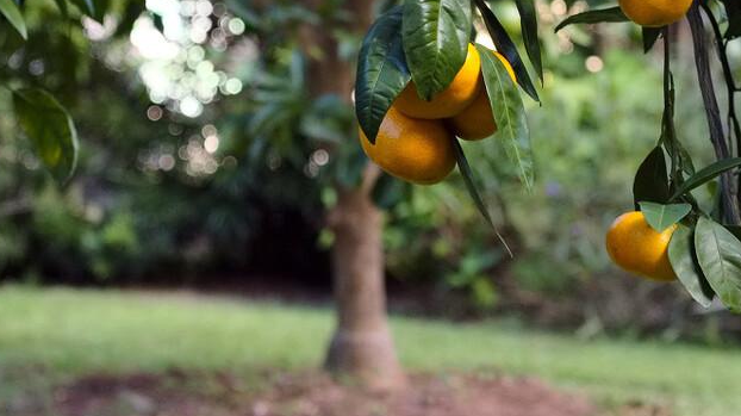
<question>Estimate the camera's range to the ripe orange at pixel (411, 148).</question>
<answer>I'd say 4.2 feet.</answer>
<question>Estimate the camera's range to point (380, 68).</question>
<answer>I'd say 4.1 feet.</answer>
<question>Estimate the camera's range to point (415, 135).</question>
<answer>I'd say 4.3 feet.</answer>
<question>Estimate the camera's range to point (440, 53).</question>
<answer>I'd say 4.0 feet.</answer>
<question>Estimate the camera's range to point (408, 148).</question>
<answer>I'd say 4.2 feet.</answer>
